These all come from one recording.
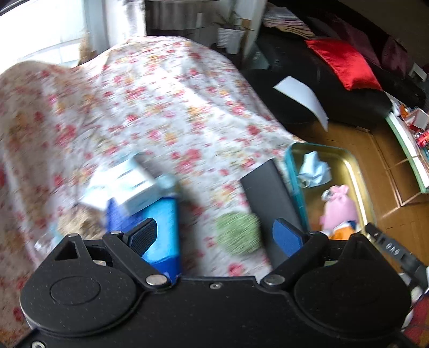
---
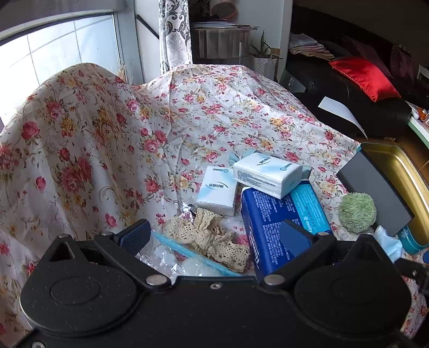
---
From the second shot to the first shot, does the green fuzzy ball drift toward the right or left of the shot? left
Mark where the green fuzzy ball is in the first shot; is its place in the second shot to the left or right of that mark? right
